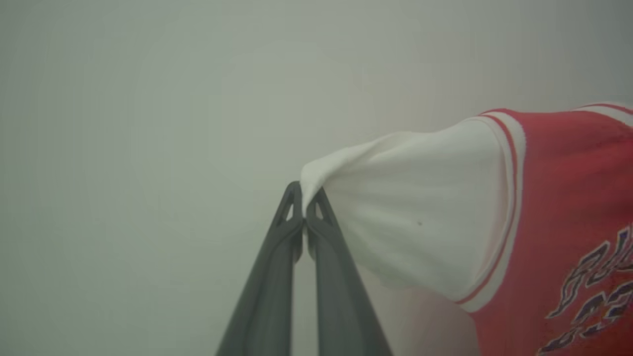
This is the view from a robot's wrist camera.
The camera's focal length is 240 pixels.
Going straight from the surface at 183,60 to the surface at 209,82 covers four centimetres.
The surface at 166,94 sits twenty-nine centimetres from the camera.
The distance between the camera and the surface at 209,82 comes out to thirty centimetres.
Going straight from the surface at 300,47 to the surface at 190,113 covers eighteen centimetres.
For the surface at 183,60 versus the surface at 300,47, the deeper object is the surface at 300,47.
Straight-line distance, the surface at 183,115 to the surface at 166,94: three centimetres.
